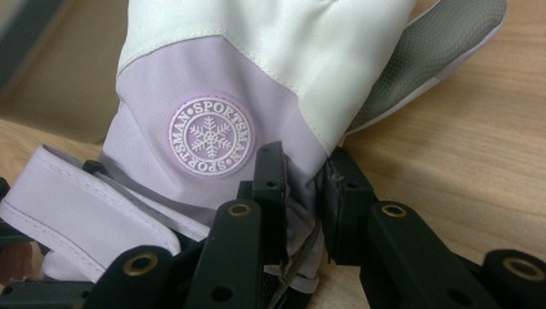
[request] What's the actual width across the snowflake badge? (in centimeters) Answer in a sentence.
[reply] Edge to edge, the snowflake badge spans 2.6 cm.
